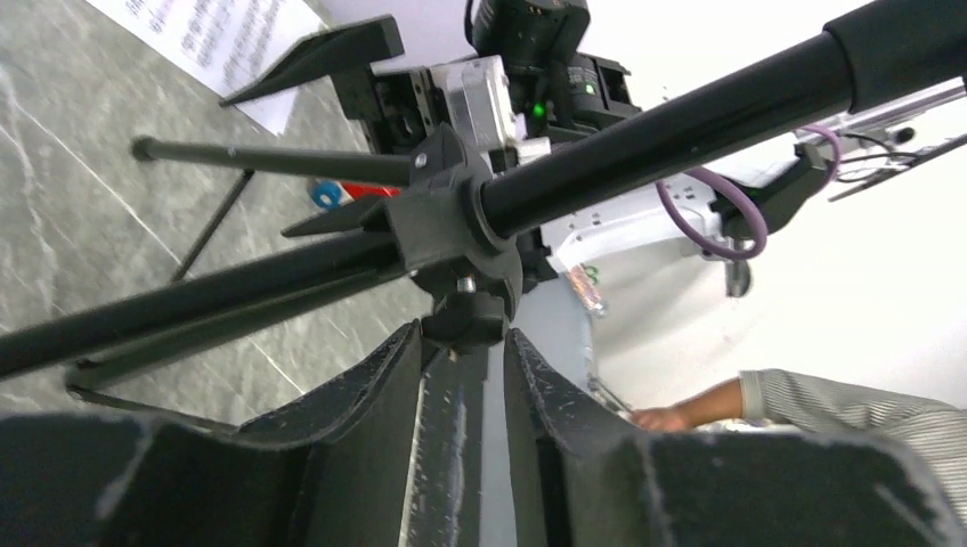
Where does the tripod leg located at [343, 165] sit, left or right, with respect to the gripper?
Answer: Left.
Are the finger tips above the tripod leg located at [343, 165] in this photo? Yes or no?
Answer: No.
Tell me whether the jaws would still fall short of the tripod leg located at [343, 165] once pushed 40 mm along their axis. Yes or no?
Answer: Yes.
